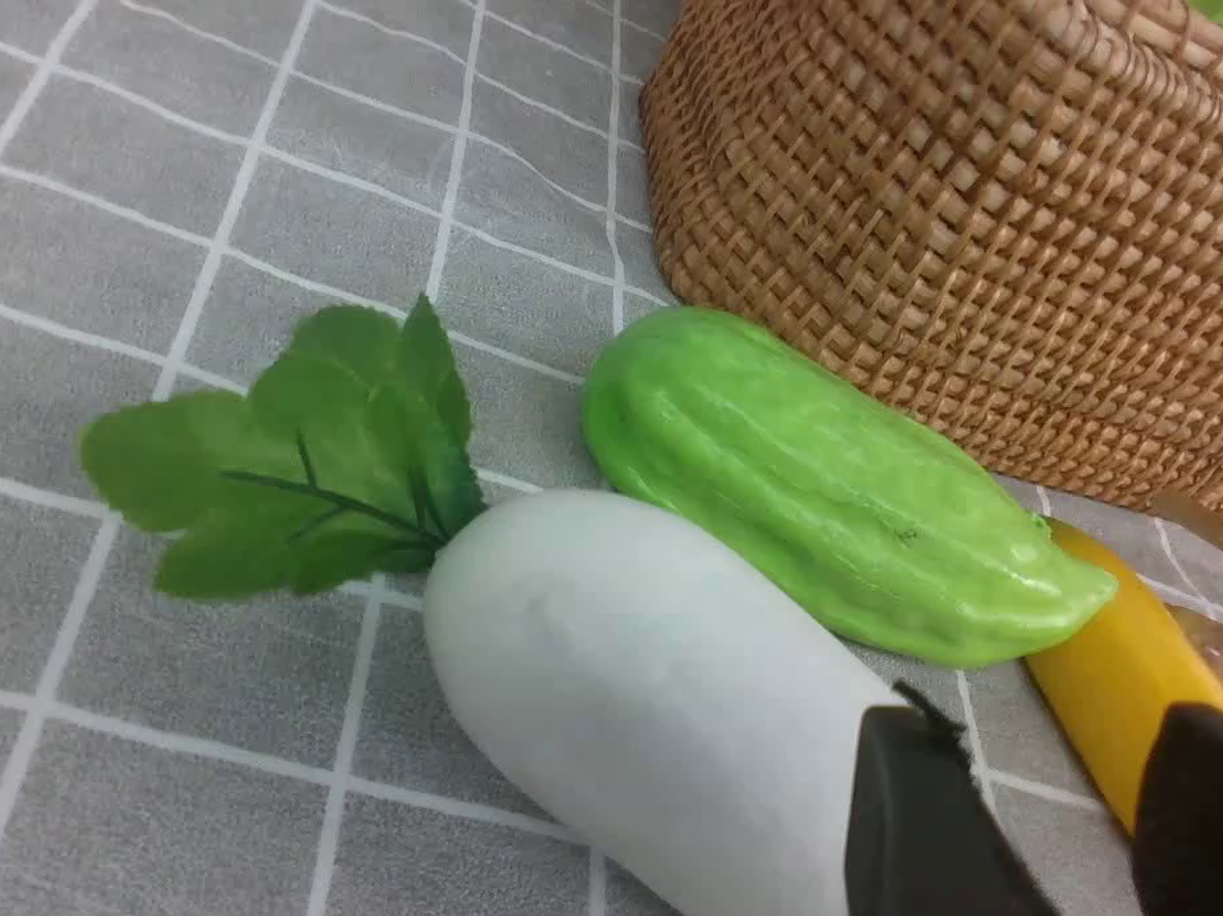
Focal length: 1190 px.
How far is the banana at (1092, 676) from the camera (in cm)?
31.1
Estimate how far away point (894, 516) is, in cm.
26.6
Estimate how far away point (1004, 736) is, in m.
0.30
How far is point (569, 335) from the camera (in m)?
0.32
